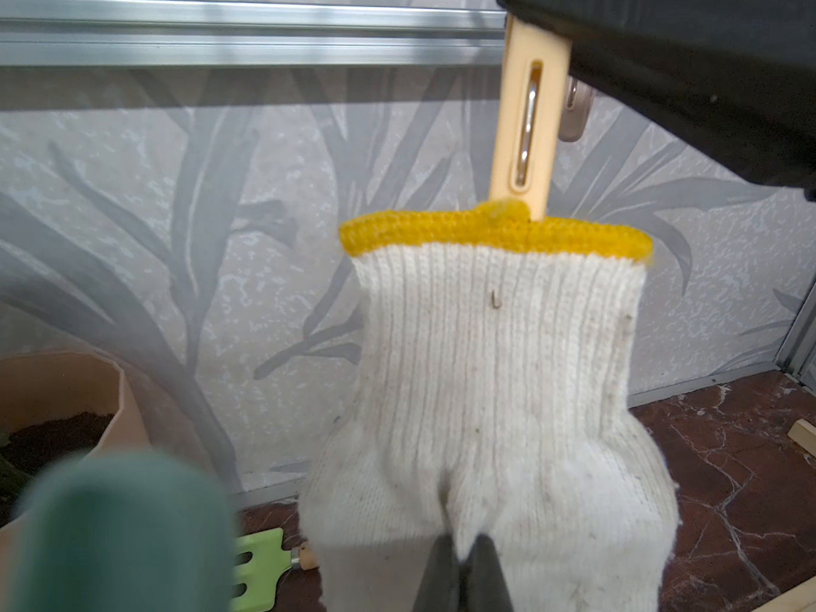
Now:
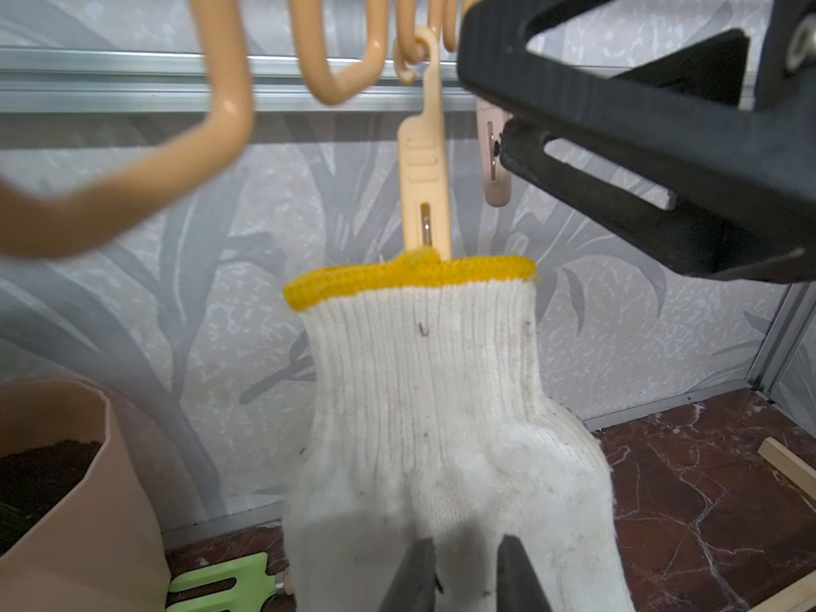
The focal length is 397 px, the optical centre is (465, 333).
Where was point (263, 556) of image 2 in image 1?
[279, 532]
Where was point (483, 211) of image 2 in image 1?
hidden
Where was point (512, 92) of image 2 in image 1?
moved
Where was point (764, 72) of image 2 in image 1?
moved
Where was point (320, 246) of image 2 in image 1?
[332, 215]
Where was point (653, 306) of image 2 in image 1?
[678, 283]
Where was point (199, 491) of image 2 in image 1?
[216, 466]
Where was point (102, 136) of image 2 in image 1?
[110, 97]
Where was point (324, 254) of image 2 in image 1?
[337, 224]
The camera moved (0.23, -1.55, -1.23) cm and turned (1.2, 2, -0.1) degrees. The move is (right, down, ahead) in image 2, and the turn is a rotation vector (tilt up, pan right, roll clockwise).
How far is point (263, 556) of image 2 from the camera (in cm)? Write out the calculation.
In image 1: (279, 532)
Lens distortion: small, but non-square pixels can throw off triangulation
Estimated depth ≈ 38.9 cm
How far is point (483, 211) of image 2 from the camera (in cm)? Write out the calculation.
In image 1: hidden, so can't triangulate
Estimated depth ≈ 38.3 cm
